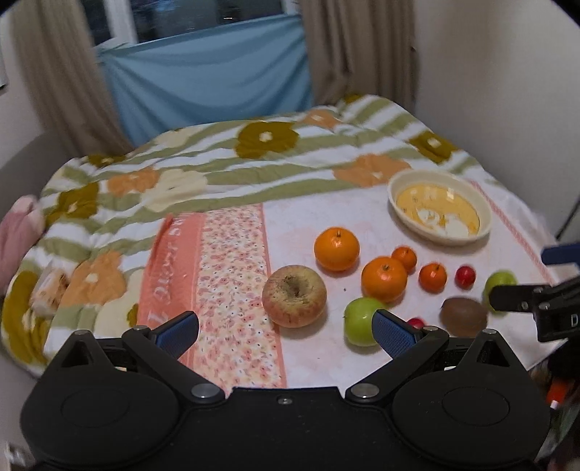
Query: The brown kiwi at (464, 316) and the point at (409, 254): which of them is farther from the lens?
Result: The point at (409, 254)
Query: Can you tell if the point at (149, 288) is closer to the camera than the empty cream bowl at (439, 212)? Answer yes or no.
Result: Yes
Query: What is the distance between the camera and the large yellow-red apple at (294, 301)? (in cm)
Result: 27.8cm
Query: Is the point at (340, 146) or the point at (384, 253) the nearer one?
Result: The point at (384, 253)
Query: Where along the depth axis is the point at (263, 88), counting from the camera? (in cm)
Result: 136.2cm
Query: How far is the point at (444, 134) from where the picture was taken? (in cm)
Result: 117.7cm
Query: Give the depth of the point at (262, 321) relative to the camera. (in cm)
Result: 32.6cm
